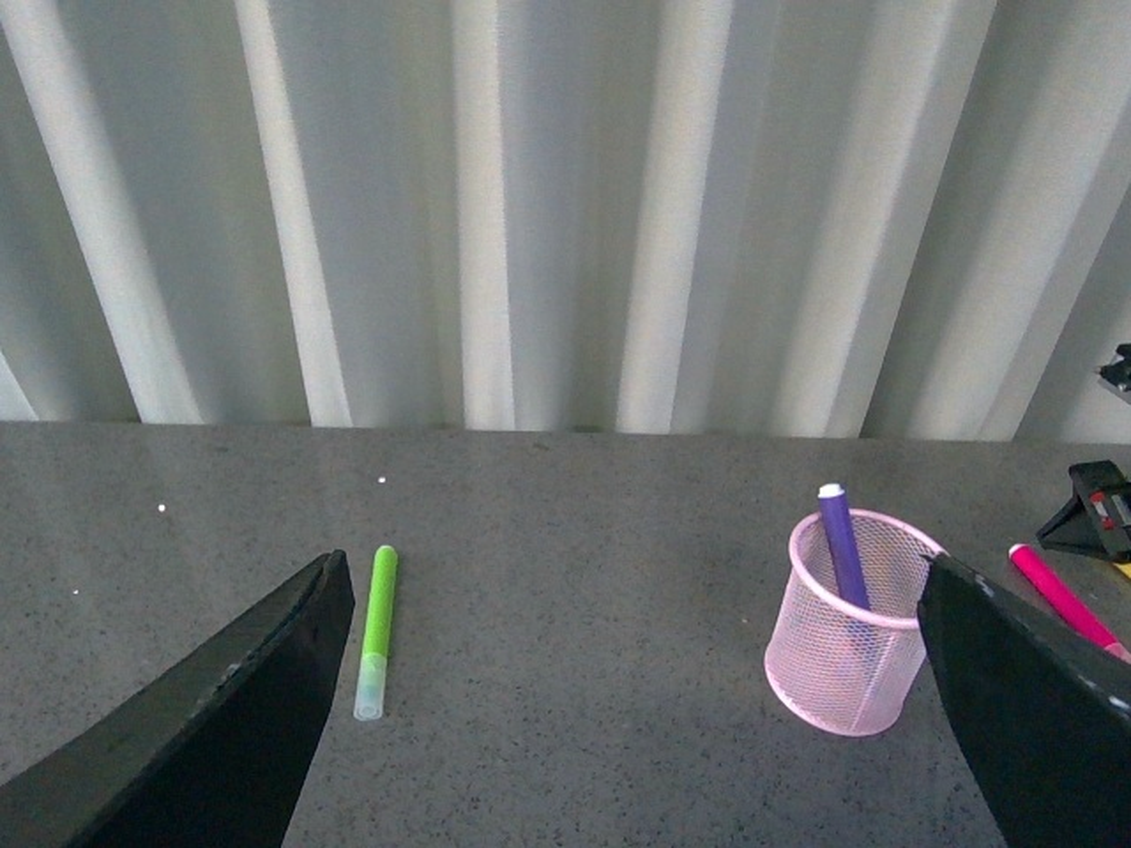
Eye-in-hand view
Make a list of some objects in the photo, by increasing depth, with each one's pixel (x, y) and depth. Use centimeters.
1. pink mesh cup: [843, 668]; 36.9 cm
2. purple marker: [836, 520]; 39.0 cm
3. green marker: [375, 642]; 42.5 cm
4. pink marker: [1078, 615]; 47.7 cm

